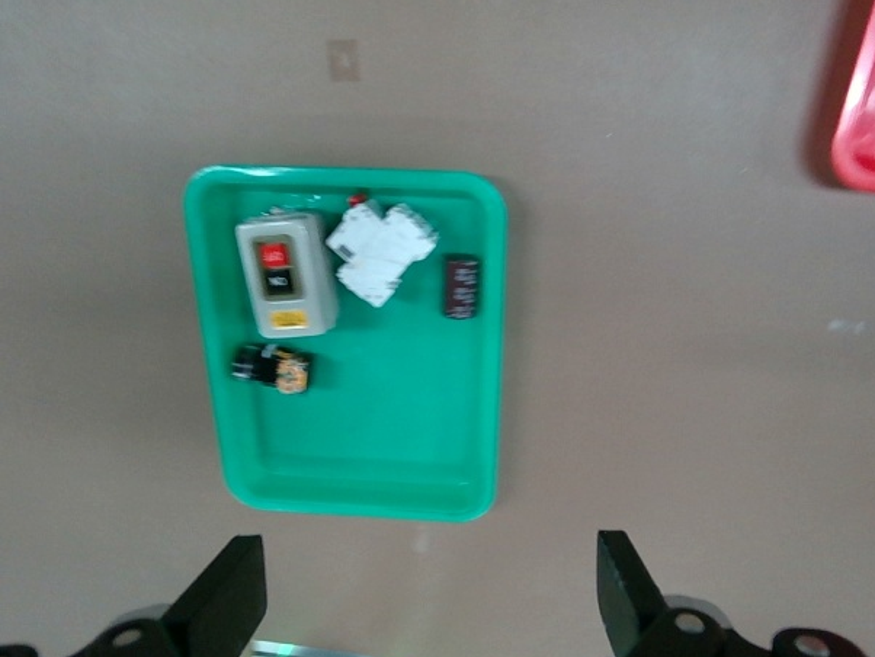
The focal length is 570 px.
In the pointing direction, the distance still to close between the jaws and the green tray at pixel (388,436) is 386 millimetres.
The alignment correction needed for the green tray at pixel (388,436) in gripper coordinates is 70 millimetres left and 77 millimetres down.
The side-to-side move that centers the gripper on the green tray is 70 millimetres left.
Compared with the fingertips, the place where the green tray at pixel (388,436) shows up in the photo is higher.
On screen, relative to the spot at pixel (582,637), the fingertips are higher.
